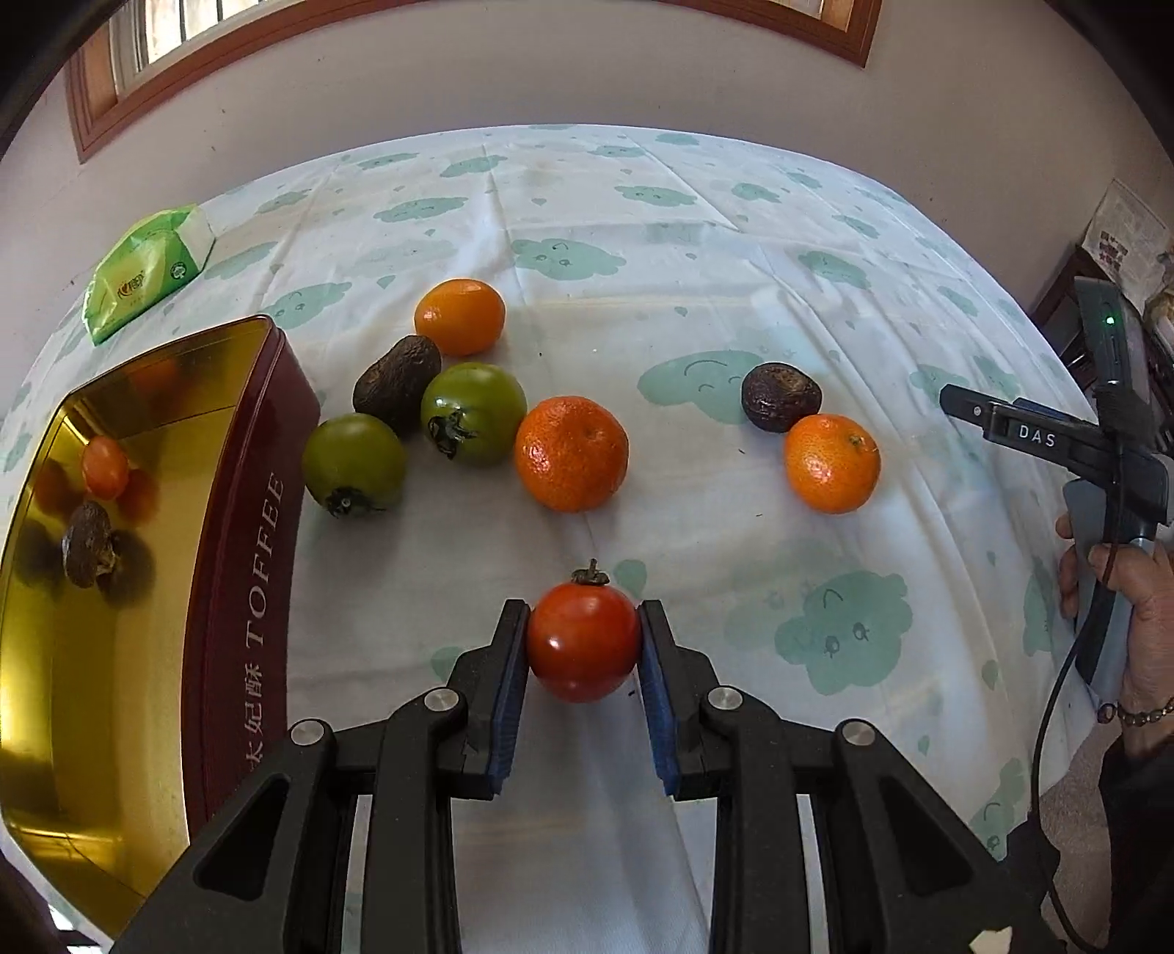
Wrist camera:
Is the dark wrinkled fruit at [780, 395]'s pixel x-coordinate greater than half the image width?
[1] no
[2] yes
[2]
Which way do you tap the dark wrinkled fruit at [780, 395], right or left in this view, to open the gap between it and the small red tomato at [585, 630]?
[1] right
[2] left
[1]
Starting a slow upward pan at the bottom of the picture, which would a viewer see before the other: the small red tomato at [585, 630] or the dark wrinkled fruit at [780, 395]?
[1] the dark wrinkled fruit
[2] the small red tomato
[2]
